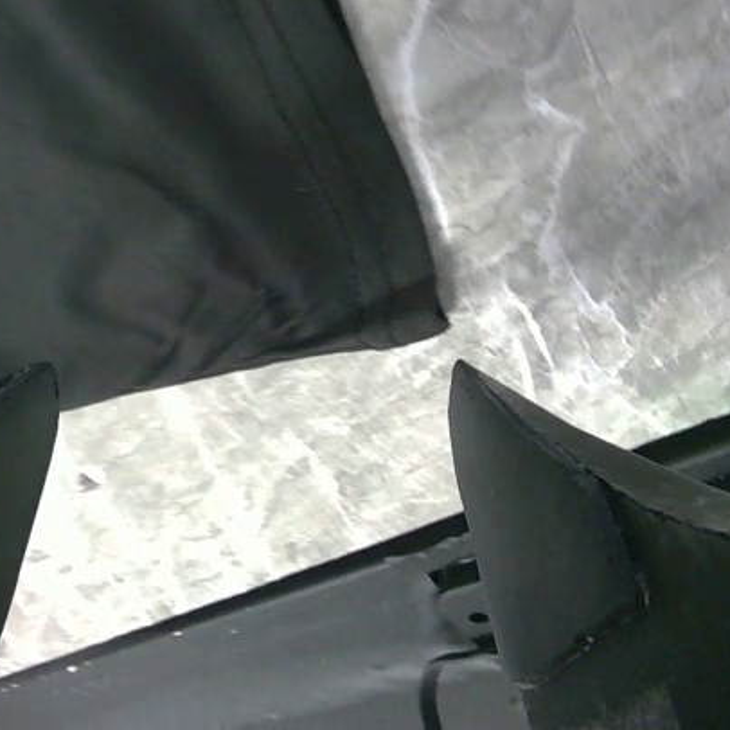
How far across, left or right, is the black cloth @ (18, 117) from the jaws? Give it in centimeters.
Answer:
Left by 5.6 cm.
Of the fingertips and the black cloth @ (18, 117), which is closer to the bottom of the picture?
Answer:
The fingertips.
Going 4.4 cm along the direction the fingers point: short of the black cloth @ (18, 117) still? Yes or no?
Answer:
Yes.
